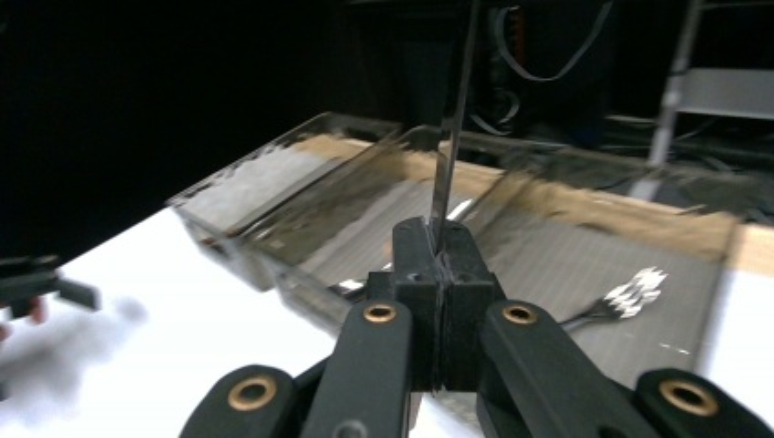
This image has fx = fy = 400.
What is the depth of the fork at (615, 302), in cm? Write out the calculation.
Actual size ~ 2.4 cm
Opposite edges: (609, 292), (625, 318)
Size in pixels = sqrt((625 - 609)**2 + (318 - 292)**2) = 31 px
Depth = focal length * actual size / size in pixels = 400 * 2.4 / 31 = 31.0 cm
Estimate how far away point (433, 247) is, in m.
0.097
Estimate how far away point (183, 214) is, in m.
0.448
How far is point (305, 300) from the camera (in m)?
0.351
